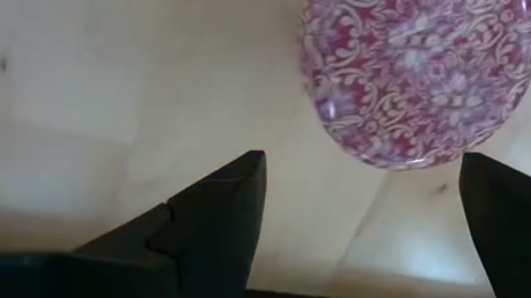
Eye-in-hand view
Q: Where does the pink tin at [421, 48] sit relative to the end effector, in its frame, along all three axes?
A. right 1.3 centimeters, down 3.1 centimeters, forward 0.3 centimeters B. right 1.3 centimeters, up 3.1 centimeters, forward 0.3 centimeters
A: B. right 1.3 centimeters, up 3.1 centimeters, forward 0.3 centimeters
